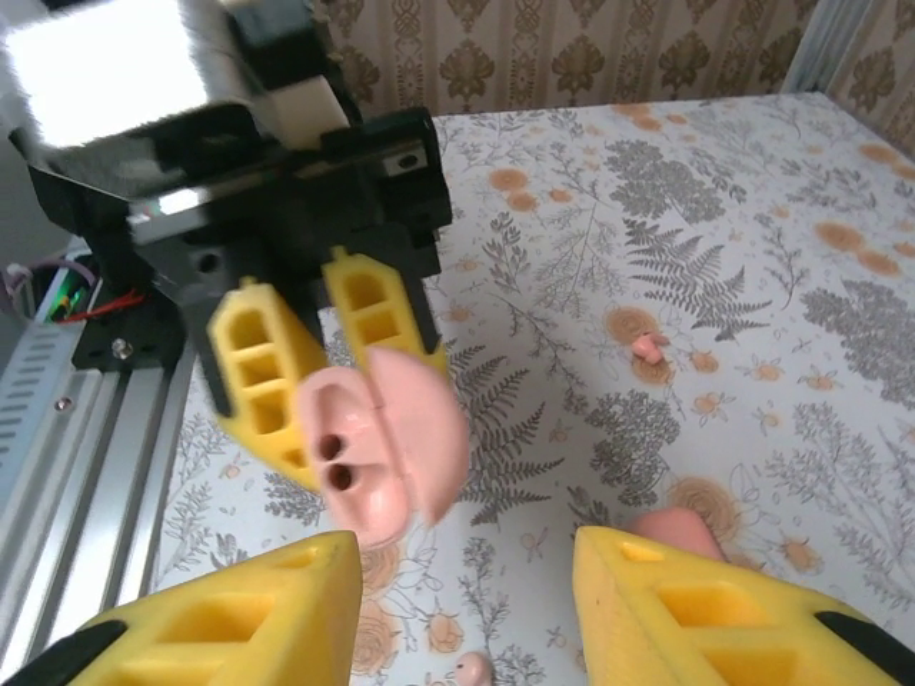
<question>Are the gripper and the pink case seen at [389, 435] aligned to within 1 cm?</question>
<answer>no</answer>
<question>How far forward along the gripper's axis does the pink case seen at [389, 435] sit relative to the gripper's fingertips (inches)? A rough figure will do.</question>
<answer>2</answer>
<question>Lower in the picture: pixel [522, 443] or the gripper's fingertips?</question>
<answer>the gripper's fingertips</answer>
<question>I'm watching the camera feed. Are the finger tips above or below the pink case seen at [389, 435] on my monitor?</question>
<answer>below</answer>
